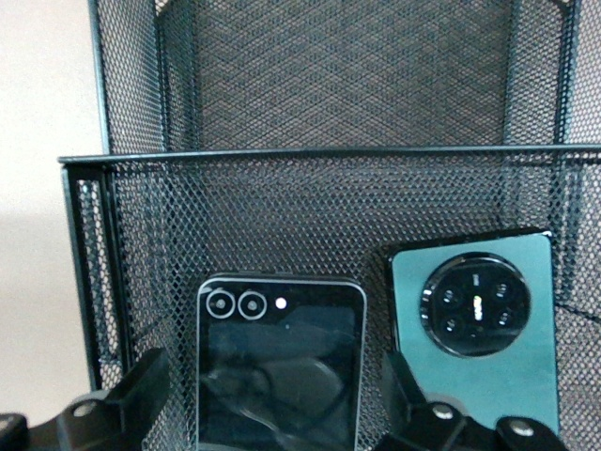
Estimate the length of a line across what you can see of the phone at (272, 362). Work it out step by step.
Physical size ≈ 7.1 cm
Endpoints: (198, 362), (360, 363)
Size in pixels = √((360 - 198)² + (363 - 362)²) = 162 px
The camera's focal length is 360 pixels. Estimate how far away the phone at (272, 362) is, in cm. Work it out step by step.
Depth = focal length × physical size / size in pixels = 360 × 7.1 / 162 = 15.8 cm
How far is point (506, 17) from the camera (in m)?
0.268
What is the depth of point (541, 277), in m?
0.154
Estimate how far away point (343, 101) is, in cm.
27.5
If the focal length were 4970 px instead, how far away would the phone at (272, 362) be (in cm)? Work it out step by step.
Depth = focal length × physical size / size in pixels = 4970 × 7.1 / 162 = 217.8 cm
